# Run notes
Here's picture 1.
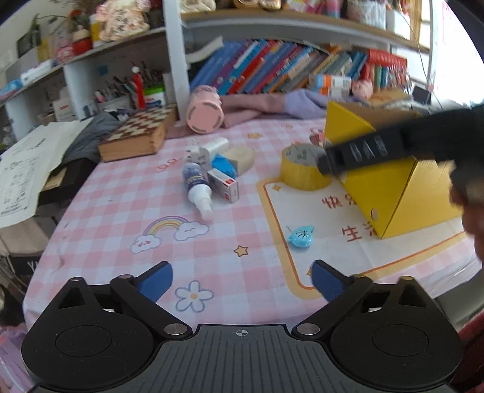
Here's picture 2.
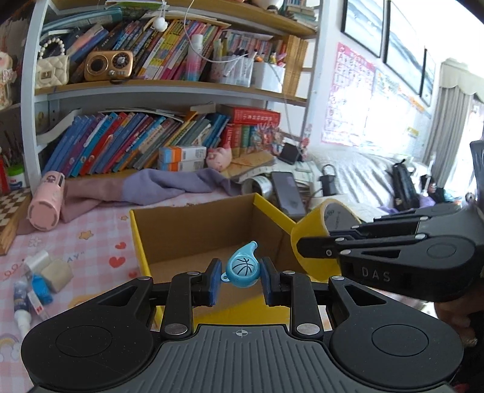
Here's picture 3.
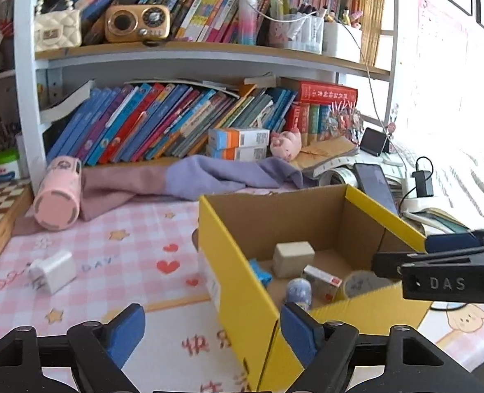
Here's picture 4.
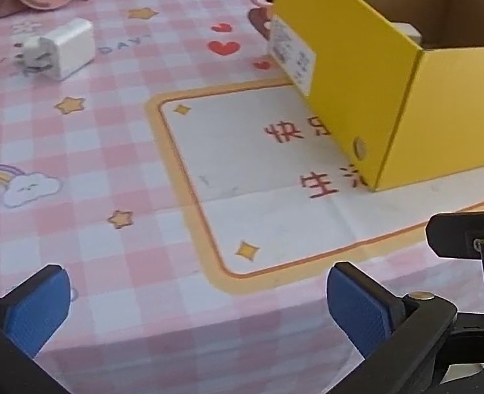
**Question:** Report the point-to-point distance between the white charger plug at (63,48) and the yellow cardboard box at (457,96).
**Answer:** 33.2 cm

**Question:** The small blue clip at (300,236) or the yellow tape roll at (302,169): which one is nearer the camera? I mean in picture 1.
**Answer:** The small blue clip

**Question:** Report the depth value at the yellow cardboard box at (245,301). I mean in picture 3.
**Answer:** 25.8 cm

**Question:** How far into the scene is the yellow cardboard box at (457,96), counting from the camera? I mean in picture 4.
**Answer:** 30.6 cm

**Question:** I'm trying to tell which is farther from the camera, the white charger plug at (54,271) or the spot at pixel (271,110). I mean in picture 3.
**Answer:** The spot at pixel (271,110)

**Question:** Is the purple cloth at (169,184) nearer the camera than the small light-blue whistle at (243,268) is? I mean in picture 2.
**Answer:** No

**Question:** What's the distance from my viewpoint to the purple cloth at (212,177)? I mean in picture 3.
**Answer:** 67.0 cm

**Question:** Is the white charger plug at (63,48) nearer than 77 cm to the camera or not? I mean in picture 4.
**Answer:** Yes

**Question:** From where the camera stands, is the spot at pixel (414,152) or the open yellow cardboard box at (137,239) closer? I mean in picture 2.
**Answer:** The open yellow cardboard box at (137,239)

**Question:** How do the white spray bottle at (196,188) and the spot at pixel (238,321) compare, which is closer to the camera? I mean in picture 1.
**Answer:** The spot at pixel (238,321)

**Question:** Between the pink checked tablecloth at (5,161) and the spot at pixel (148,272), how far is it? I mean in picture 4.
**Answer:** 15.4 cm

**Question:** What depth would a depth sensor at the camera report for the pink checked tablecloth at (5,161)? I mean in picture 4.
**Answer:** 33.9 cm

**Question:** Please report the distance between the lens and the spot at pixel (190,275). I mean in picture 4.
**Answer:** 28.7 cm

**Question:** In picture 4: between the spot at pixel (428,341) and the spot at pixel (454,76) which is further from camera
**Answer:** The spot at pixel (454,76)

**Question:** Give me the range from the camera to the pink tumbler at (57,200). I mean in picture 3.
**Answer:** 46.2 cm

